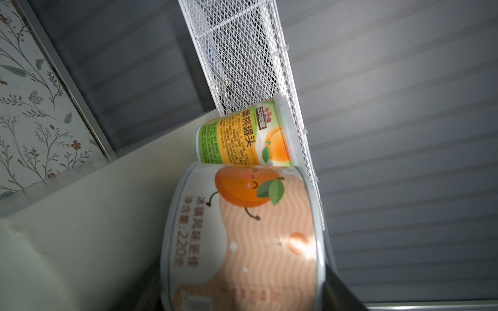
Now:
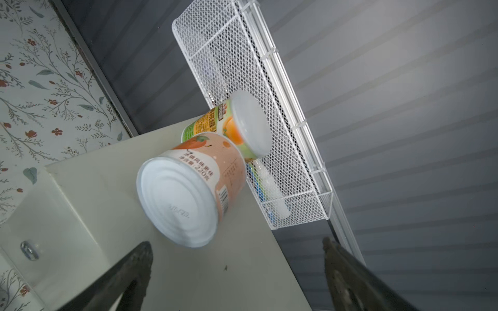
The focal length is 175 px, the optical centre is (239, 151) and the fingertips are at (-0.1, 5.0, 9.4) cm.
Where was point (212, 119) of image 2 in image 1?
[248, 125]
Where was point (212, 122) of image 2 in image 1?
[248, 129]
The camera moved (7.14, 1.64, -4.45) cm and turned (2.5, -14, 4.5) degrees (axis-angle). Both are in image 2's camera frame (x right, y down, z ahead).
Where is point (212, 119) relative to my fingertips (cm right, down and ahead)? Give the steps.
Same point in image 1: (248, 125)
Lens distortion: small
Without the rotation = (248, 125) rotated by (-2.5, 14, -4.5) degrees = (290, 129)
Disparity in x = 290 - 212 = 78 px
Pixels from centre = 290 - 239 = 51 px
Depth = (focal length · move right - pixels from centre · move ahead) / disparity = (175 · 7.14 - 51 · (-4.45)) / 78 = (1249.5 - (-226.95)) / 78 = 1476.45 / 78 = 18.9 cm
Right of the camera ≈ -3.0 cm
Down from the camera ≈ -3.3 cm
From the fingertips = (right, down, depth) - fingertips = (-3.0, -3.3, 18.9) - (-0.1, 5.0, 9.4) = (-2.9, -8.3, 9.5) cm
Between the fingers? no
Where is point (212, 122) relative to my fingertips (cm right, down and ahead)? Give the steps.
Same point in image 1: (248, 129)
Lens distortion: small
Without the rotation = (248, 129) rotated by (-2.5, 14, -4.5) degrees = (291, 134)
Disparity in x = 291 - 212 = 79 px
Pixels from centre = 291 - 239 = 52 px
Depth = (focal length · move right - pixels from centre · move ahead) / disparity = (175 · 7.14 - 52 · (-4.45)) / 79 = (1249.5 - (-231.4)) / 79 = 1480.9 / 79 = 18.7 cm
Right of the camera ≈ -2.9 cm
Down from the camera ≈ -2.9 cm
From the fingertips = (right, down, depth) - fingertips = (-2.9, -2.9, 18.7) - (-0.1, 5.0, 9.4) = (-2.8, -7.9, 9.3) cm
Between the fingers? no
